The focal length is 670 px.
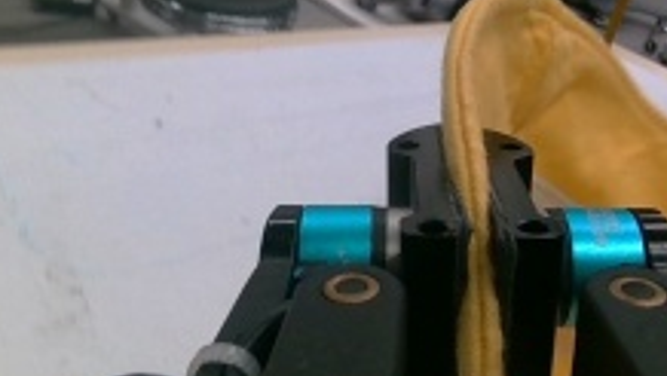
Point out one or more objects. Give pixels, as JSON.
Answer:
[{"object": "hat", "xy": [659, 184]}]

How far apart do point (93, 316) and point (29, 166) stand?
109 millimetres

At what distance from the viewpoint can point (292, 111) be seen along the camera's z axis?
433 millimetres

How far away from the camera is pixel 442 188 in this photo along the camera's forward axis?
0.307 feet

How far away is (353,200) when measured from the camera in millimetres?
356

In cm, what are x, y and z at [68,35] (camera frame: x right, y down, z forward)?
(-79.4, -46.4, 205.0)

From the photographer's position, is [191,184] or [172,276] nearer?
[172,276]

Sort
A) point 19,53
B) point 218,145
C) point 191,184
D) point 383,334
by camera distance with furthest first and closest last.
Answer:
point 19,53
point 218,145
point 191,184
point 383,334

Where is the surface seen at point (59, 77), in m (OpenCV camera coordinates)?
(-0.165, -0.067, 0.413)

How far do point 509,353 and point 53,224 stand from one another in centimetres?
25.7

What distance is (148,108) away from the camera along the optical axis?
40.1 centimetres

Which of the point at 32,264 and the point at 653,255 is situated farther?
the point at 32,264

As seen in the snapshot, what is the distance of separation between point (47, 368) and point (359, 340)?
203mm

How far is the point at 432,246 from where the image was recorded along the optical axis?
0.266ft

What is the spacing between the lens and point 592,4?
11.340 feet

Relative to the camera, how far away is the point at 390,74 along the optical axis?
520 mm

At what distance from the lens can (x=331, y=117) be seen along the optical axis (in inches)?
17.13

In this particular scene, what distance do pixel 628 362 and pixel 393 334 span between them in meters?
0.022
